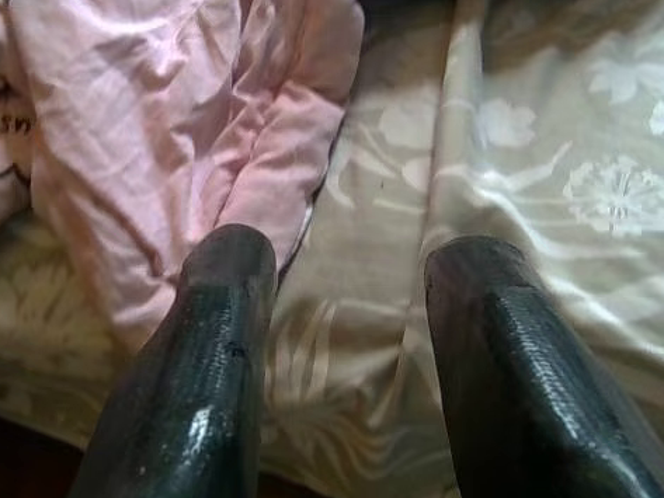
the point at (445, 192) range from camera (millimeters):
327
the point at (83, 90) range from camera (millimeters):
318
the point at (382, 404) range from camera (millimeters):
328
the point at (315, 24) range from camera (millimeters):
358
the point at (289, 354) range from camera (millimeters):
336
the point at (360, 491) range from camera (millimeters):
413
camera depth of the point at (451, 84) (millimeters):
367
